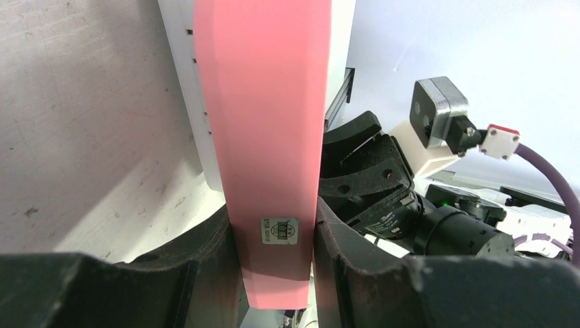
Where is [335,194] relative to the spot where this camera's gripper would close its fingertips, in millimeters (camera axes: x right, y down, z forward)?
(40, 3, 69)

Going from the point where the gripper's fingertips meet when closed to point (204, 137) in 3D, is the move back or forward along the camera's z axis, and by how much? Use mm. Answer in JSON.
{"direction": "forward", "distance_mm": 32}

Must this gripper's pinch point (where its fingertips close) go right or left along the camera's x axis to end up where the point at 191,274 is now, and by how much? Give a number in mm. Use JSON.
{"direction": "left", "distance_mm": 17}

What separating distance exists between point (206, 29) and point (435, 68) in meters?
0.68

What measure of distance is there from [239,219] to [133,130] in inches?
3.08

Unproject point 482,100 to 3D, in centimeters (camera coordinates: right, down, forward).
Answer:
(42.2, -14.6, 63.6)

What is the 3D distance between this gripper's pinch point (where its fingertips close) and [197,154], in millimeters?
82

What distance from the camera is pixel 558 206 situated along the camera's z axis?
430 mm

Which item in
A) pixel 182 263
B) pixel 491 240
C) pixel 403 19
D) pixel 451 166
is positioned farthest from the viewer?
pixel 451 166

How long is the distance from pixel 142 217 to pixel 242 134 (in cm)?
11.6

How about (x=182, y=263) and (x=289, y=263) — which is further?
(x=289, y=263)

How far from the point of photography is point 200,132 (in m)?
0.18

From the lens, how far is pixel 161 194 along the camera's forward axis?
179 millimetres

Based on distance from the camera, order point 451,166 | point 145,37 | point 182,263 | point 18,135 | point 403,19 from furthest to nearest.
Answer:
1. point 451,166
2. point 403,19
3. point 145,37
4. point 18,135
5. point 182,263

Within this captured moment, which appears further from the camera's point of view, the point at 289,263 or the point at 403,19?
the point at 403,19

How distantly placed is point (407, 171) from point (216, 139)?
0.567ft

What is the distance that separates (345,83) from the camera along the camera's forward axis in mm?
679

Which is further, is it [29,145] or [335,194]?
[335,194]

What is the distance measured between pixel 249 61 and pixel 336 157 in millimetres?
202

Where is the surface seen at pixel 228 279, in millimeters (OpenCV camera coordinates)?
(-21, 39, 103)

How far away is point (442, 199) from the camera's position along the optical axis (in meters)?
0.31

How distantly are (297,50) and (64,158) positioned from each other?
0.10m

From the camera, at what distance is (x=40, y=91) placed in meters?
0.10

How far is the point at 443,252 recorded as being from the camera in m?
0.24

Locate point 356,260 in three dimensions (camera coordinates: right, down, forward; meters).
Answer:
(0.016, 0.022, 0.071)

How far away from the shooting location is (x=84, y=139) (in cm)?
12.2

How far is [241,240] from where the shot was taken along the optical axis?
0.12 m
